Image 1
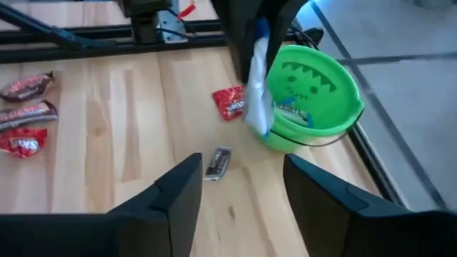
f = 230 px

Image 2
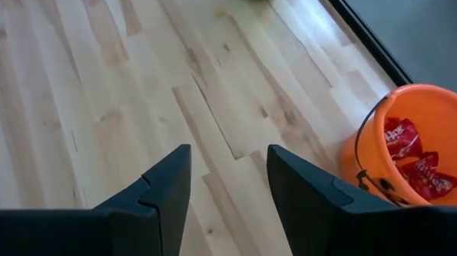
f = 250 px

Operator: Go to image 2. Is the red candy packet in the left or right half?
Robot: right
